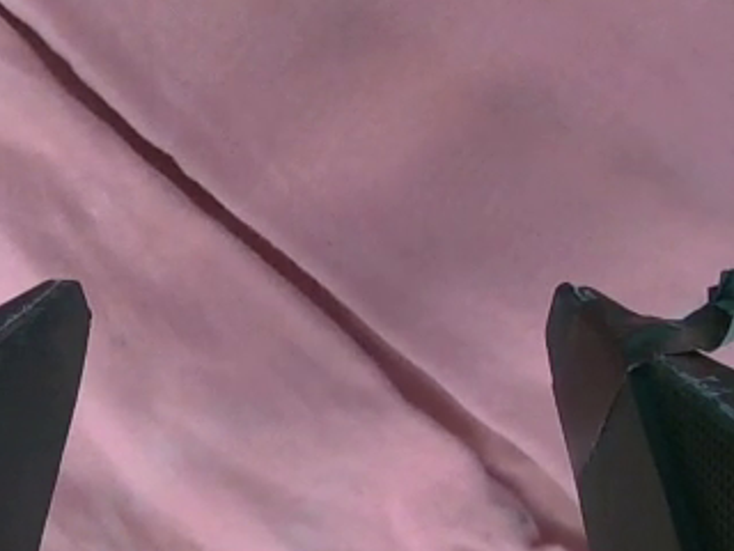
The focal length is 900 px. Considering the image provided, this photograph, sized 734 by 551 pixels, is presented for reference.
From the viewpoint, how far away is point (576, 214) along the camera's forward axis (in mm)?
178

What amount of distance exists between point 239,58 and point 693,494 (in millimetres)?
111

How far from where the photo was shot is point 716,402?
10.0 cm

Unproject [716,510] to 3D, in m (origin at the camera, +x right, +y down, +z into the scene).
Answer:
(0.035, 0.023, 0.093)

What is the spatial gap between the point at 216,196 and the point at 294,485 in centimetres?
6.9

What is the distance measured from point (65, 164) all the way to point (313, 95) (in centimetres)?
5.2

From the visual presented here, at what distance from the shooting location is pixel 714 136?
174 millimetres

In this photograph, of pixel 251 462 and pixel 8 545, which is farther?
pixel 251 462

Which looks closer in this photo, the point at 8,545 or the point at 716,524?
the point at 716,524

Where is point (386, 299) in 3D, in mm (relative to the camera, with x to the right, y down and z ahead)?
(4, 5, 187)

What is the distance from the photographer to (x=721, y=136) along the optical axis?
17.4 cm

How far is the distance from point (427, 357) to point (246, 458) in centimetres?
4.7

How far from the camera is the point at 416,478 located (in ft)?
0.67

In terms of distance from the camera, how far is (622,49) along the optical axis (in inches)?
6.59

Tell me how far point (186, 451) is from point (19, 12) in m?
0.10

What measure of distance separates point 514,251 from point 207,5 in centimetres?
7.7

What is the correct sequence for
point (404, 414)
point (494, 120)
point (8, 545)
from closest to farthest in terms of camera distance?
point (8, 545) → point (494, 120) → point (404, 414)

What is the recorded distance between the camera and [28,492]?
12.4 cm

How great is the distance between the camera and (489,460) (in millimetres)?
203

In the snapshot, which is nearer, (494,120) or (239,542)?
(494,120)

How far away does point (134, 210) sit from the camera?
0.18 m

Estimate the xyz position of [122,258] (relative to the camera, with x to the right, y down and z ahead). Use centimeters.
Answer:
(-5.1, -0.4, 18.5)

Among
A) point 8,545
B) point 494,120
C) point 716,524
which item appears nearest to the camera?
point 716,524
